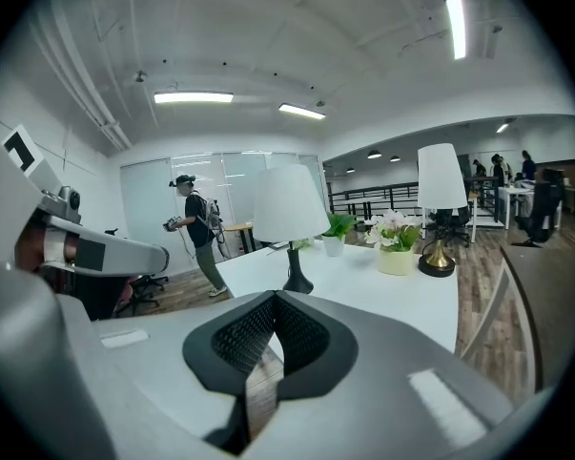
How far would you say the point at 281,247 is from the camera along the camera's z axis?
820 millimetres

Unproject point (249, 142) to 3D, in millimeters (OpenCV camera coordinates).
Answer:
(-890, -2069, 3006)

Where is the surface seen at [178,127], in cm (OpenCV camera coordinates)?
(-220.1, -208.0, 207.5)

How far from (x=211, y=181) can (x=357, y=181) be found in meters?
4.20

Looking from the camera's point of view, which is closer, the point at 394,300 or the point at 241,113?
the point at 394,300

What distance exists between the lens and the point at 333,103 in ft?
9.24

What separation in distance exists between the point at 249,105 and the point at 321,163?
2.67 metres

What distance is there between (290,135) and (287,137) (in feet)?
0.50

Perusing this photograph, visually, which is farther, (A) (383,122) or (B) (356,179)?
(B) (356,179)

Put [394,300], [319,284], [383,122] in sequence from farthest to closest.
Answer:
1. [383,122]
2. [319,284]
3. [394,300]

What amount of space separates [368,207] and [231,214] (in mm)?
3099

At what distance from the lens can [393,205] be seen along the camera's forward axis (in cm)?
316.1

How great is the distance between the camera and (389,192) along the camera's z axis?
10.697 ft

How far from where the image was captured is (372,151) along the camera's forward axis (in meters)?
3.50

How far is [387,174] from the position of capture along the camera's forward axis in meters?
3.43

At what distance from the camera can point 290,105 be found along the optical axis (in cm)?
213.8

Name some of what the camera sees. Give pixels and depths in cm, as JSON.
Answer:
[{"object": "lamp", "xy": [289, 207], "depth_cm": 30.2}]

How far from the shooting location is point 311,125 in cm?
367.7
